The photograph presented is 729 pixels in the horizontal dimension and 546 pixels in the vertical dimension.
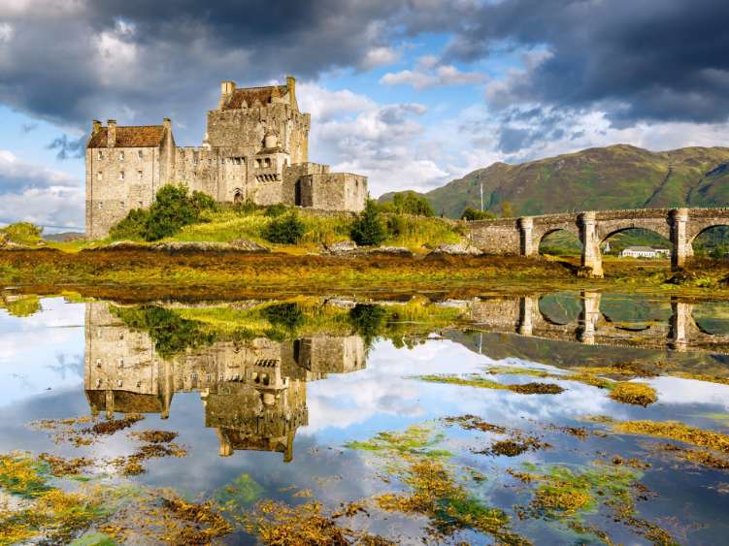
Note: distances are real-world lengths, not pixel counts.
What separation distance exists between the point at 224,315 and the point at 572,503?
19.9 metres

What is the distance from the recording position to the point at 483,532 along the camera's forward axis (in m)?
6.68

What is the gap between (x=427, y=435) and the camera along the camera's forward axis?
1030cm

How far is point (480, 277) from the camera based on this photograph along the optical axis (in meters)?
55.2

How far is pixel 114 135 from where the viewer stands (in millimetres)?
71099

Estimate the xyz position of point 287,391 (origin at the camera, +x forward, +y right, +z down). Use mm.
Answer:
(12391, -1662, 2551)

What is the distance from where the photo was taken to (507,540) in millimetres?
6537

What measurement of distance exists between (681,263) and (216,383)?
215ft

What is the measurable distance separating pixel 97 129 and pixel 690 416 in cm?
7510

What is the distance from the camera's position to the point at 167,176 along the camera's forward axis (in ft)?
237

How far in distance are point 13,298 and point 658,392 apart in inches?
1315

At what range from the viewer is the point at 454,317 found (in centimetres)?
2664

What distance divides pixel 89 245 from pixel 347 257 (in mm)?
30482

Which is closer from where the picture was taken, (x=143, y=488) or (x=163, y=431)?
(x=143, y=488)

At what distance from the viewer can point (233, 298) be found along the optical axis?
33.9 metres

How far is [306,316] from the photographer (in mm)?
25546

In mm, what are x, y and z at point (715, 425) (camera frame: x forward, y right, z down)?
(11090, 6459, 2812)

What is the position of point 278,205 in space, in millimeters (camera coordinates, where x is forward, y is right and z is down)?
(66949, -10115, -7913)

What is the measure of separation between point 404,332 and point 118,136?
204ft

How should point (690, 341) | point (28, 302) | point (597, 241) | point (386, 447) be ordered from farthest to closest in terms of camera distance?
point (597, 241) > point (28, 302) > point (690, 341) > point (386, 447)

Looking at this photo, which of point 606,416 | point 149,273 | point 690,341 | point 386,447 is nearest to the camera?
point 386,447

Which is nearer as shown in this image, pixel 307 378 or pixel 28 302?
pixel 307 378

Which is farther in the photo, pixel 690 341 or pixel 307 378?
pixel 690 341
